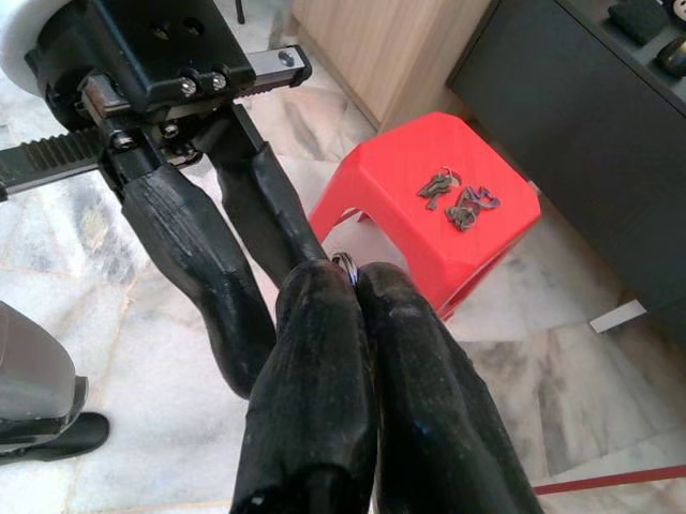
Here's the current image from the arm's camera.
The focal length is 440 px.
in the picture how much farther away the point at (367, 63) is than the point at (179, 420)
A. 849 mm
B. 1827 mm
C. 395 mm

C

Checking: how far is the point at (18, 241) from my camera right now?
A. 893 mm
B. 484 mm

A

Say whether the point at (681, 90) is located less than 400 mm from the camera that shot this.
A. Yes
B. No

B

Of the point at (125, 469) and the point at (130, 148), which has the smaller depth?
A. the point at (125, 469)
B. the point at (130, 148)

B

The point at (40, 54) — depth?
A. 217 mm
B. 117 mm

B

